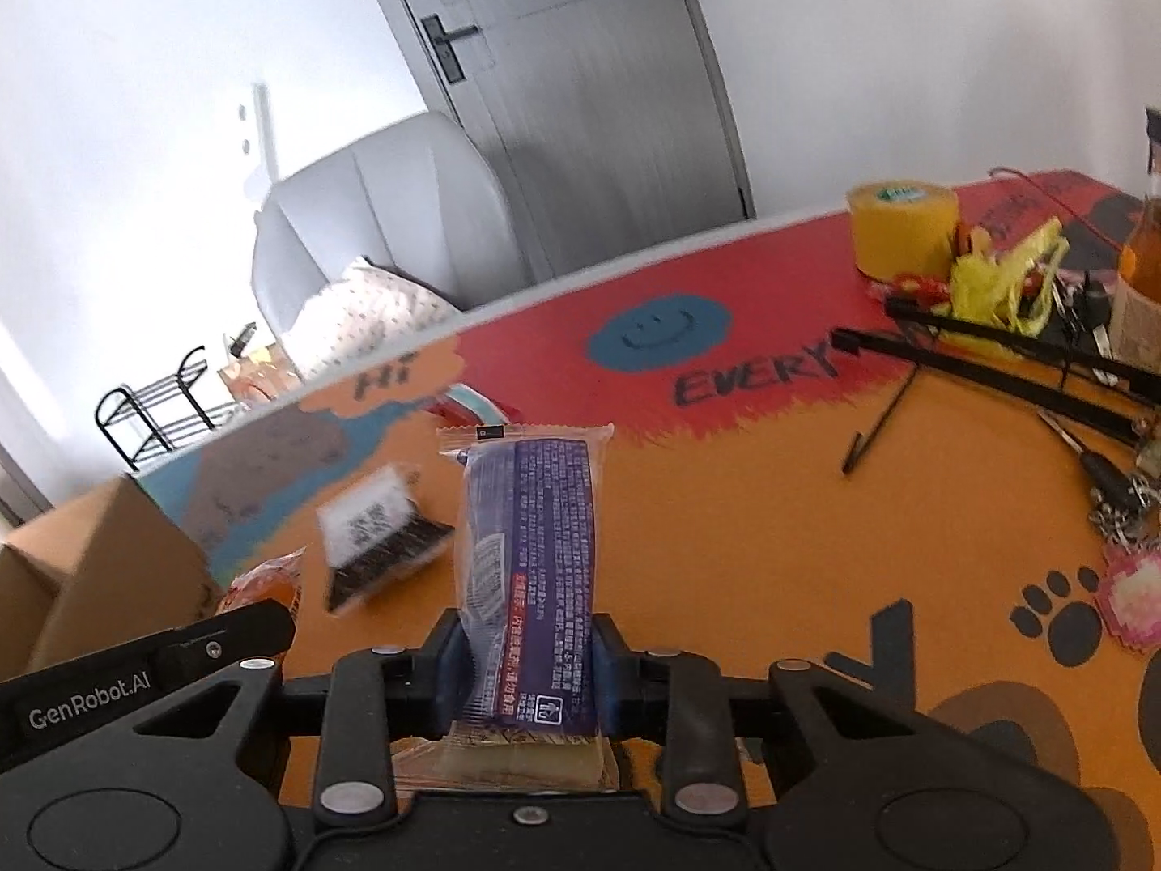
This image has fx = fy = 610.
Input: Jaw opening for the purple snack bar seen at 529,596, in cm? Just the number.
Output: 2.8
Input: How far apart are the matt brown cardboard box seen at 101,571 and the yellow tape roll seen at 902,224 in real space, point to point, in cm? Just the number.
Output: 47.5
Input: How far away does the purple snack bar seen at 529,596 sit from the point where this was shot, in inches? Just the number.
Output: 5.0
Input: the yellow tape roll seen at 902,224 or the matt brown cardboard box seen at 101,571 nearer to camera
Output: matt brown cardboard box
